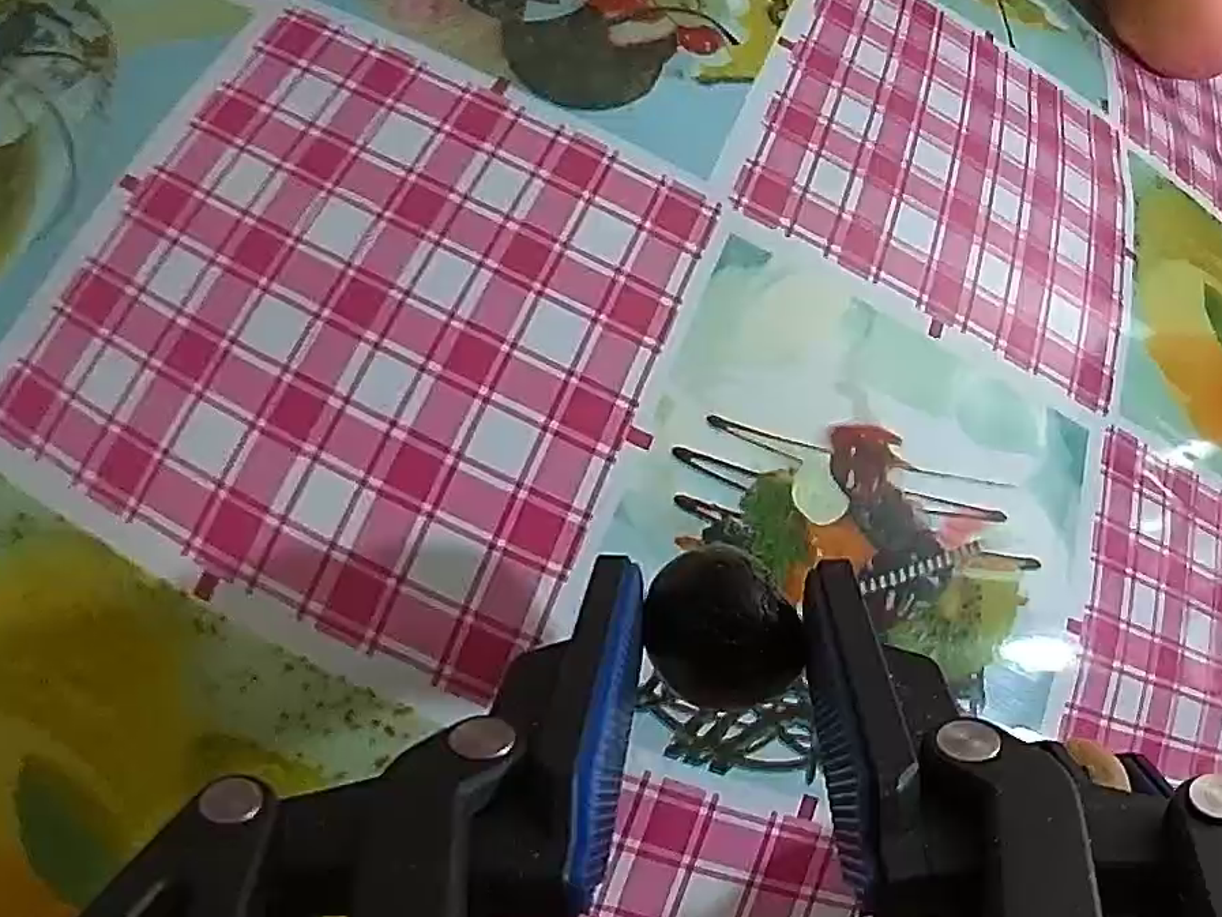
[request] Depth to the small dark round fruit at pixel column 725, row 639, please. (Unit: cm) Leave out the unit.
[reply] 11.1
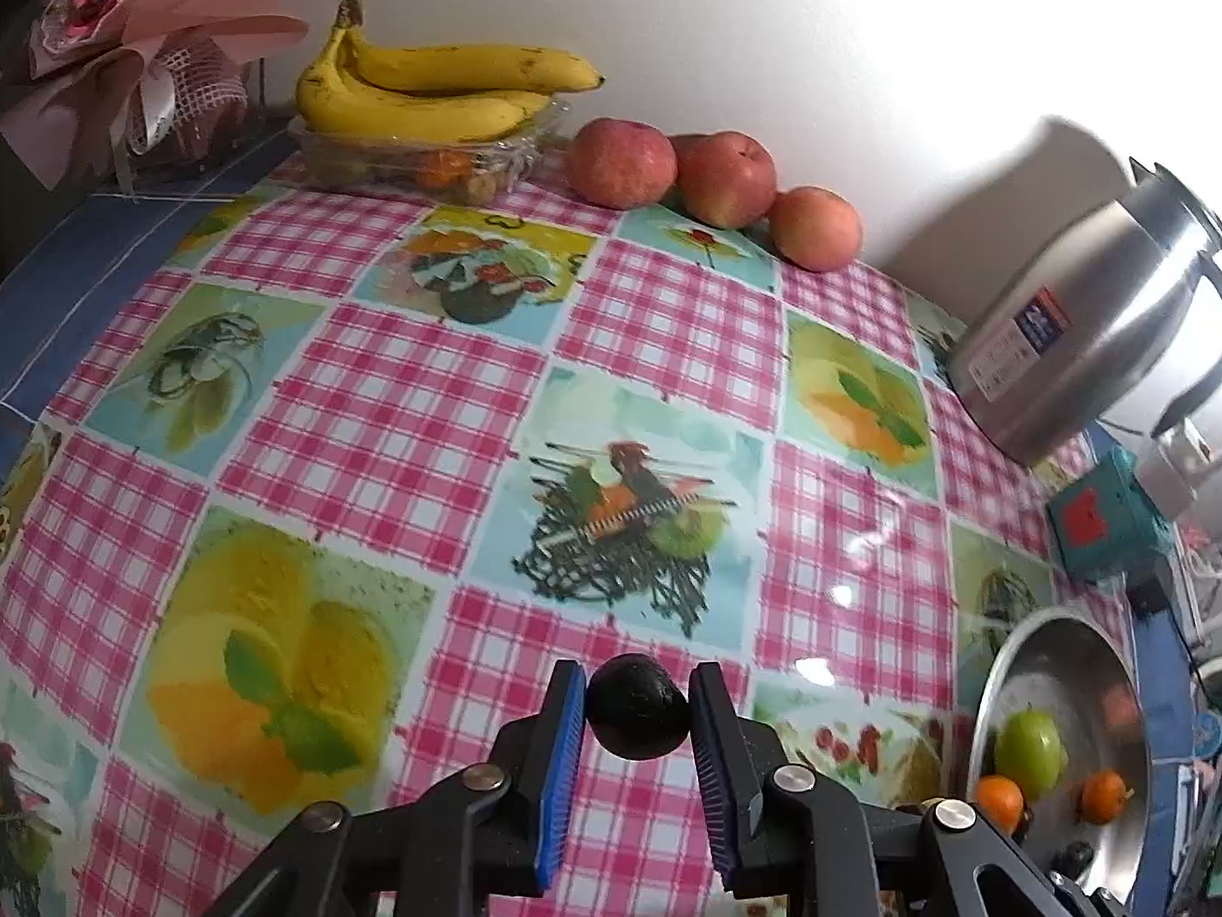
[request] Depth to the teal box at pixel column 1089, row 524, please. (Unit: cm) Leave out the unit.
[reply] 28.0
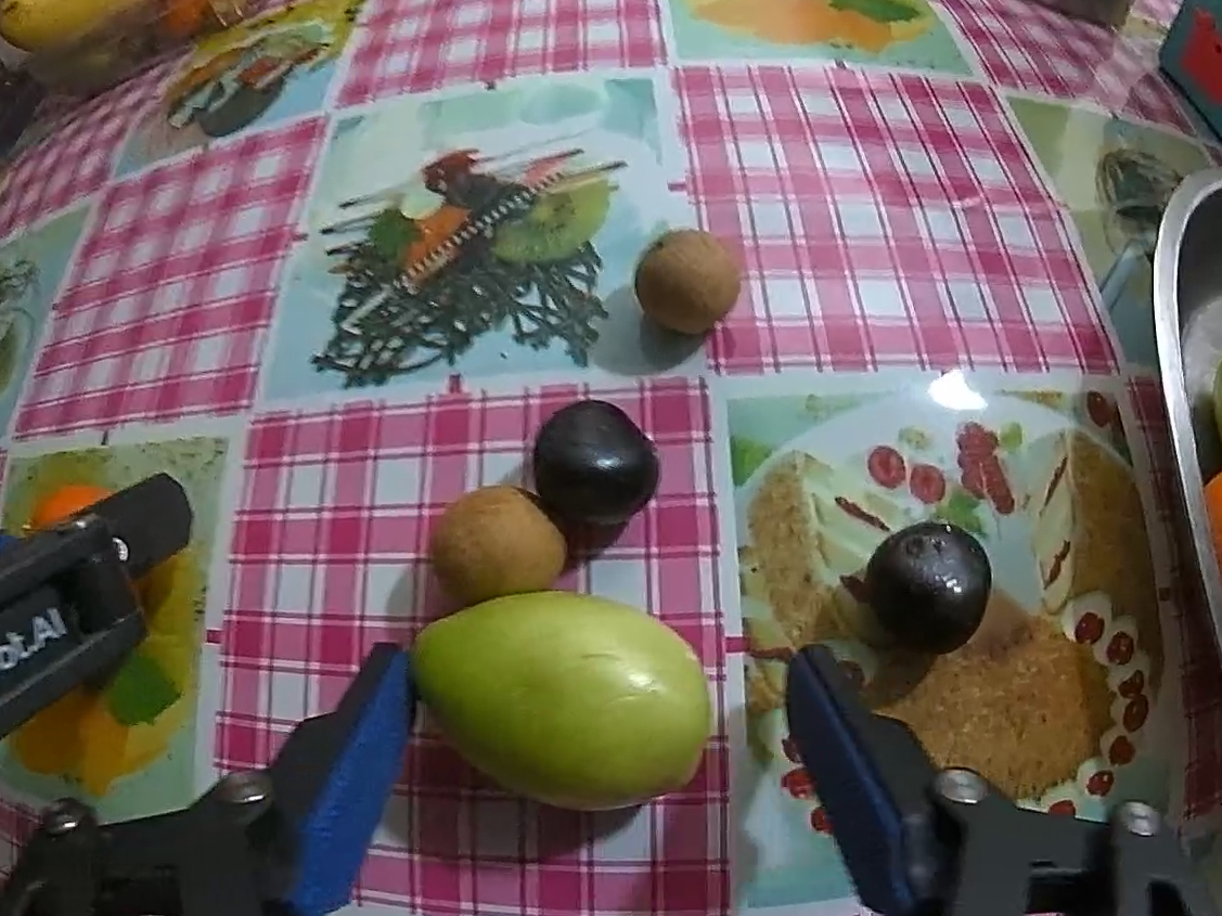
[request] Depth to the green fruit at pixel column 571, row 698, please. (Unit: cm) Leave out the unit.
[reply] 9.9
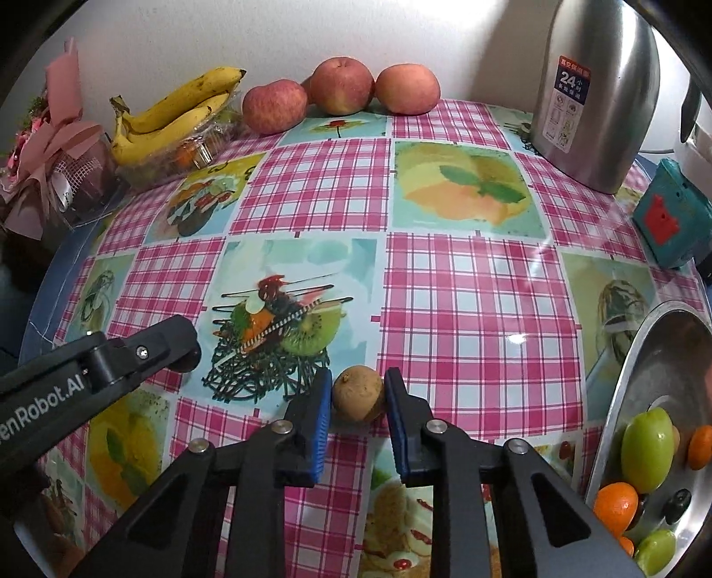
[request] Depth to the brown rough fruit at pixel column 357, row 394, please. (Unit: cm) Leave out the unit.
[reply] 10.7
